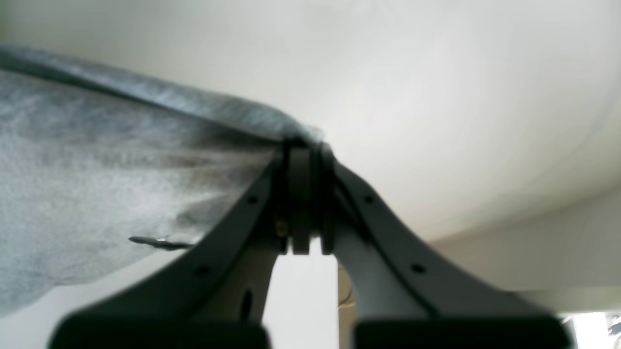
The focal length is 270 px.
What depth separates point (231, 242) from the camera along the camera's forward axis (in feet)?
0.221

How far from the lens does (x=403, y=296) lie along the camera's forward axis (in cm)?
5.6

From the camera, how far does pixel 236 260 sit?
0.063 metres

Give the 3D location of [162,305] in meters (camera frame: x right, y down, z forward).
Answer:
(-0.028, 0.024, 0.050)

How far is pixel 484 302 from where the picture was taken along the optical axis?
0.166 ft

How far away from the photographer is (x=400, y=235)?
0.229 feet

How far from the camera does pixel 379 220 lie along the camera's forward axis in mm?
75

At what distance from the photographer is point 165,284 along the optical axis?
5.4 cm

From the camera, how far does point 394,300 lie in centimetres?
6.1

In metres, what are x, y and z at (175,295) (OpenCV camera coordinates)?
(-0.026, 0.024, 0.052)

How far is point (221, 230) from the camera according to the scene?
0.072m

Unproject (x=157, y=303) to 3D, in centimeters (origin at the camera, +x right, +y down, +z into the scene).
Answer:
(-2.9, 2.4, 5.0)
